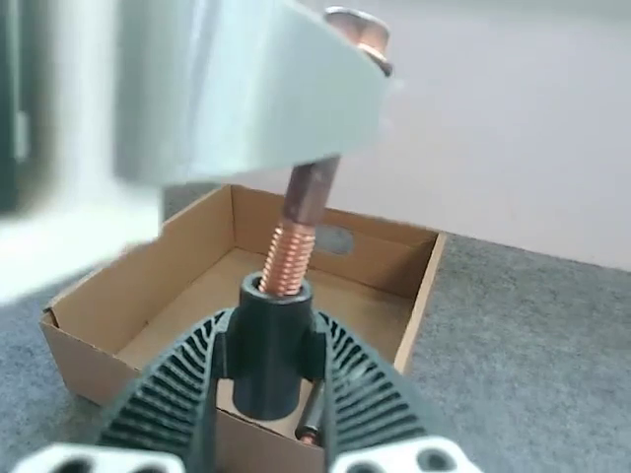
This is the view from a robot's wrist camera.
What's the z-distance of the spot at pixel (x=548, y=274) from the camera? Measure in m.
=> 0.383 meters from the camera.
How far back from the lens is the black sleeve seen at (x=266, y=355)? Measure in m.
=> That's 0.109 meters.
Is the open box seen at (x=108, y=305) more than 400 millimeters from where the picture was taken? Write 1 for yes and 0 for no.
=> 0
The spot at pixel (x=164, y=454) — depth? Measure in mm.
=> The depth is 73 millimeters.
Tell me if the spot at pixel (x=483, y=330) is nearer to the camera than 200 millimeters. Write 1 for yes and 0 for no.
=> 0
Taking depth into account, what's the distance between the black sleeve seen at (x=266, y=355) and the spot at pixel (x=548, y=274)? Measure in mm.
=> Looks like 348 millimeters.
